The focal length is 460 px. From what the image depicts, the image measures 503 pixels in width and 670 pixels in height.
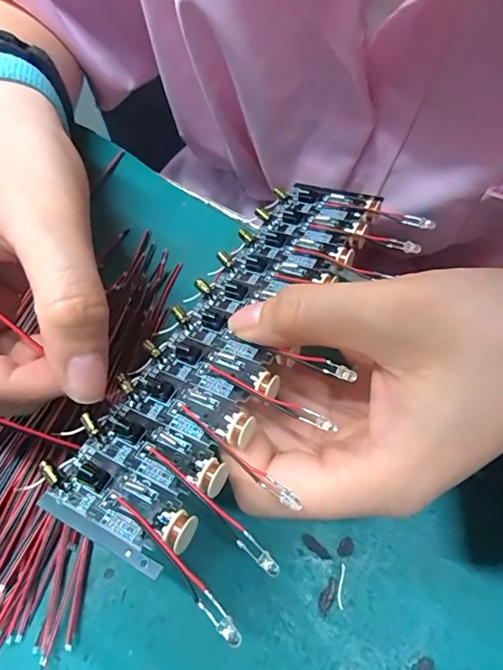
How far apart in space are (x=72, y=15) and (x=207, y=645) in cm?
31.0

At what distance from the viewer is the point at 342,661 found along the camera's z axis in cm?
15.3

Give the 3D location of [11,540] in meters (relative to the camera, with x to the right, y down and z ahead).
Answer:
(-0.088, 0.075, 0.167)

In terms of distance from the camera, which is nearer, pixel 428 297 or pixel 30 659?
pixel 428 297

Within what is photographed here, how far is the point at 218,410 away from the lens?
13.8 centimetres

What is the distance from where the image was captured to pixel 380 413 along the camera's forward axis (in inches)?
4.87

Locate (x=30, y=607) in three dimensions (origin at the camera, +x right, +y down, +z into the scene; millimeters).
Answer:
(-78, 96, 160)

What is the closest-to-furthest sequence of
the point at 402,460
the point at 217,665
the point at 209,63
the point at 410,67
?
the point at 402,460 < the point at 217,665 < the point at 410,67 < the point at 209,63

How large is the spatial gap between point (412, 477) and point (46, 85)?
0.604 feet

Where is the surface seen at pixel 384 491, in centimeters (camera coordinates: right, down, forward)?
(3.4, 4.0, 11.7)

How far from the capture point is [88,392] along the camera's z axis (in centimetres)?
13.2

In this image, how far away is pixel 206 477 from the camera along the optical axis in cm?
12.0

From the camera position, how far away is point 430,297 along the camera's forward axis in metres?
0.121

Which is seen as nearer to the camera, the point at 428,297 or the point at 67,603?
the point at 428,297

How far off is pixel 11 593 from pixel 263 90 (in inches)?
8.77

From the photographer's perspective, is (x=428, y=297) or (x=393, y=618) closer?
(x=428, y=297)

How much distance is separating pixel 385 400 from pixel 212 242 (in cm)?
14.6

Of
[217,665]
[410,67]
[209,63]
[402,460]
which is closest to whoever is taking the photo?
[402,460]

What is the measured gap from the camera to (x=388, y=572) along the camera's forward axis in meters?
0.164

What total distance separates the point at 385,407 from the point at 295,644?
9.5 centimetres

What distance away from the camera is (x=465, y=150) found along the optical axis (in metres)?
0.180

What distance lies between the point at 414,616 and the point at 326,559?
3.4 cm

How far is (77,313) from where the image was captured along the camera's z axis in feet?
0.409
